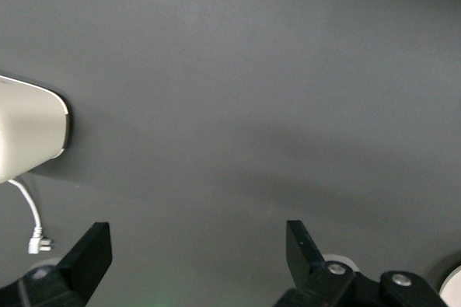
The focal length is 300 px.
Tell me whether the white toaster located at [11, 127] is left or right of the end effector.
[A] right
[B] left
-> B
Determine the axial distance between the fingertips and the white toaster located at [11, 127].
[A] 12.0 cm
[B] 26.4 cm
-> B
